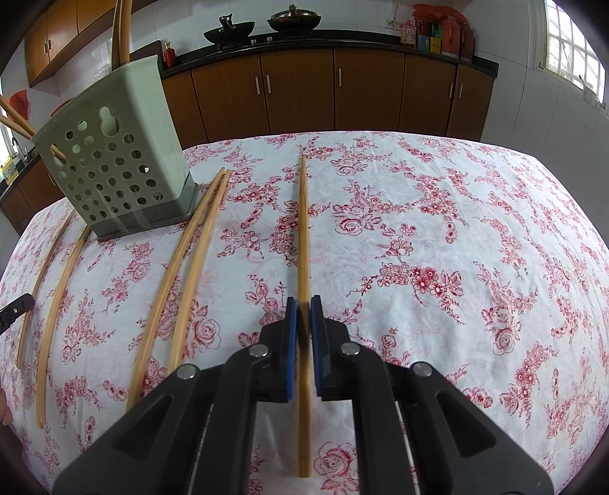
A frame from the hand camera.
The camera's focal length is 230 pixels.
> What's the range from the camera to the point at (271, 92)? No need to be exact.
102 cm.
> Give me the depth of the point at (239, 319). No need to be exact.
13 cm.
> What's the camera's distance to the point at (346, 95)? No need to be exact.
106 cm.
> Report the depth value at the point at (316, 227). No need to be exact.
17 cm.
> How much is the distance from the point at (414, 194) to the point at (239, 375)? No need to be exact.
20 cm.
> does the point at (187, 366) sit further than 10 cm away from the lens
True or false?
False.
